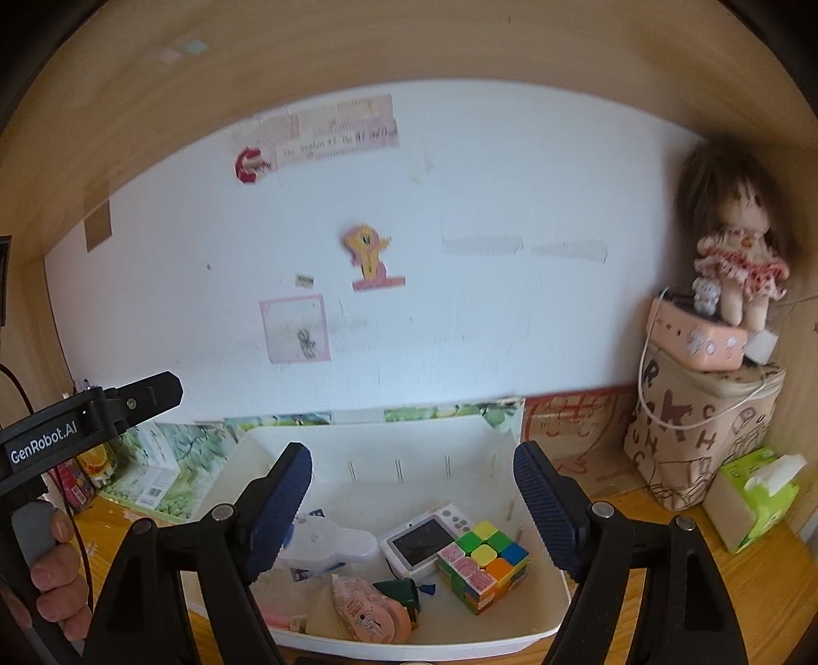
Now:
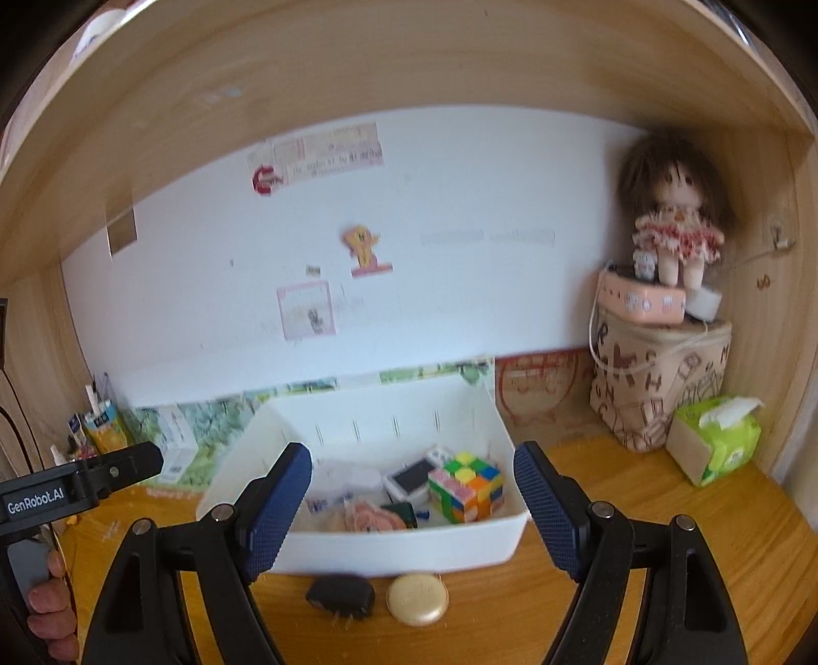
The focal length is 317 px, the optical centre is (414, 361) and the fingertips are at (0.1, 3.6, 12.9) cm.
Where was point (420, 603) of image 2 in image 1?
out of view
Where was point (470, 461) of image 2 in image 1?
[489, 534]
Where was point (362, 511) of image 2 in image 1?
[355, 593]
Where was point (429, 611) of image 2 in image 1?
out of view
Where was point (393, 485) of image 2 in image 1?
[394, 553]
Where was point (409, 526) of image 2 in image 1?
[411, 615]
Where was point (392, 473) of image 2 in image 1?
[394, 536]
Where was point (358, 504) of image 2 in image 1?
[349, 583]
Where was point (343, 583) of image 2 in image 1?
out of view
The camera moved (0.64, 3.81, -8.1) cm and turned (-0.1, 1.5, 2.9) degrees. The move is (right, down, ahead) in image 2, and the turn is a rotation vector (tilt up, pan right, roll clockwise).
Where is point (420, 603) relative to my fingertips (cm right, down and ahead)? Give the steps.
In image 1: out of view, so can't triangulate
Depth ≈ 20.8 cm
Right of the camera ≈ 0.5 cm
Down from the camera ≈ 20.2 cm
From the fingertips = (right, down, depth) - fingertips = (0.5, 20.2, 20.8) - (0.1, 3.6, 12.9) = (0.4, 16.6, 7.9) cm
If I closed now, would that point be between the fingertips? no
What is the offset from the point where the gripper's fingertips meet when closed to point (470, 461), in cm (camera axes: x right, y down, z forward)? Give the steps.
In image 1: (489, 534)
Lens distortion: too large to triangulate
Depth ≈ 31.1 cm
Right of the camera ≈ 5.8 cm
Down from the camera ≈ 10.3 cm
From the fingertips = (right, down, depth) - fingertips = (5.8, 10.3, 31.1) - (0.1, 3.6, 12.9) = (5.7, 6.7, 18.2) cm
If I closed now, would that point be between the fingertips? no
